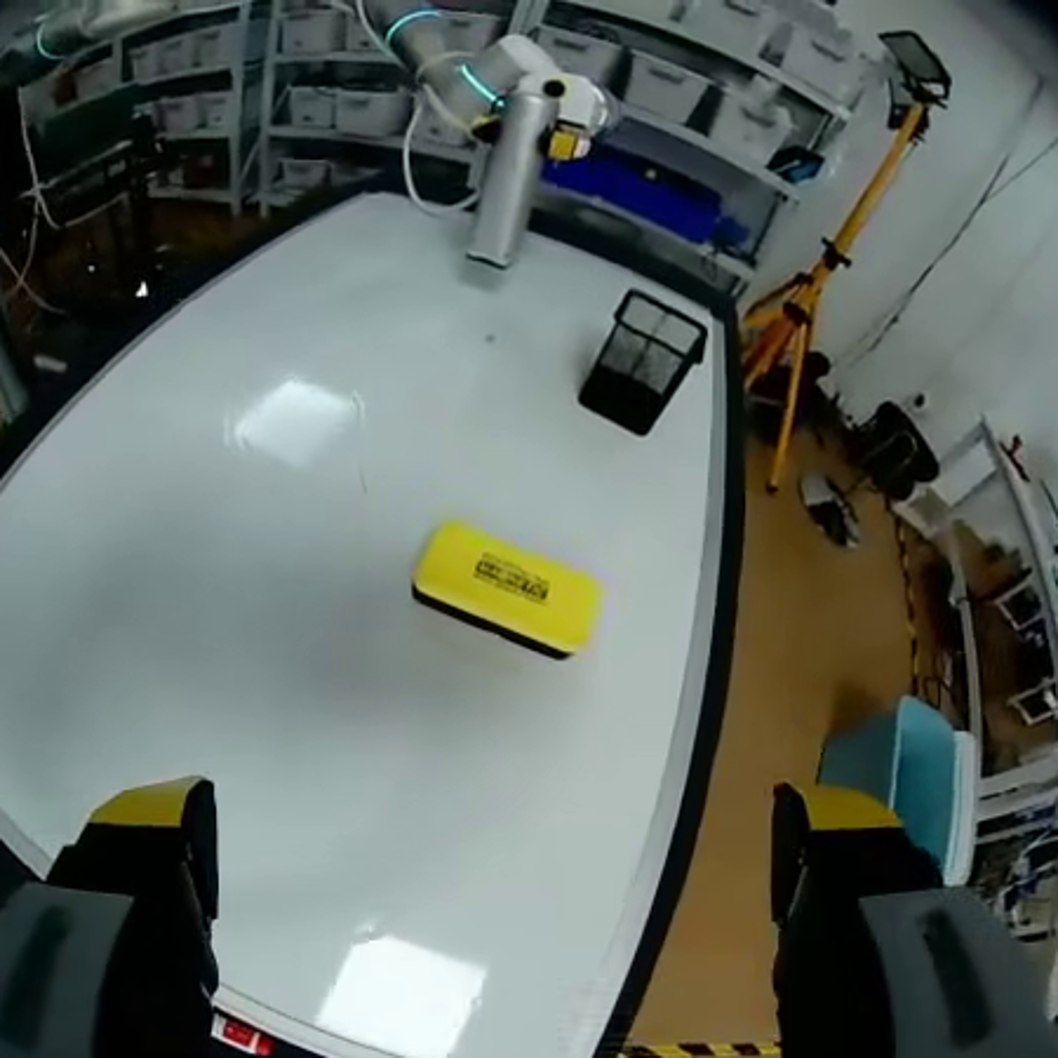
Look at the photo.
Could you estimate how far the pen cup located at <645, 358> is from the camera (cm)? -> 36.4 centimetres
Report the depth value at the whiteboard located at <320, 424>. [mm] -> 354 millimetres
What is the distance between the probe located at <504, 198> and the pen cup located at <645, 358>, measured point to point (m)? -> 0.209 metres
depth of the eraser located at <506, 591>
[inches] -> 11.5 inches
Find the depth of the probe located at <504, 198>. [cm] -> 36.6 centimetres
